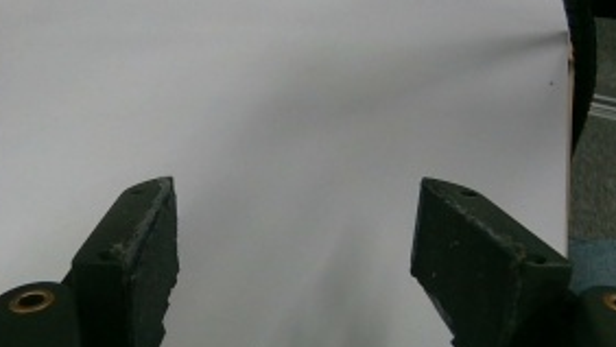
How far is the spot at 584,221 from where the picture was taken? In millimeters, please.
967
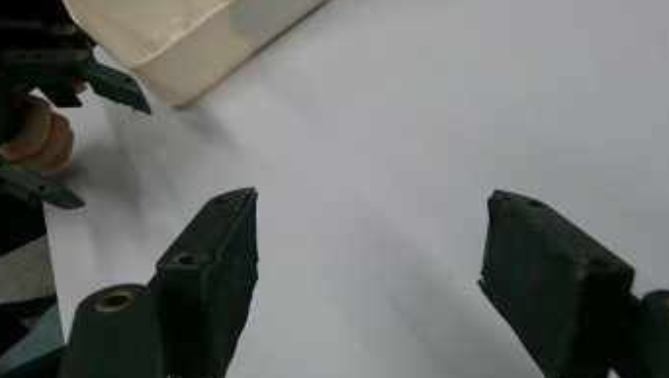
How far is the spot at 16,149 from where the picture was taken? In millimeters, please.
284
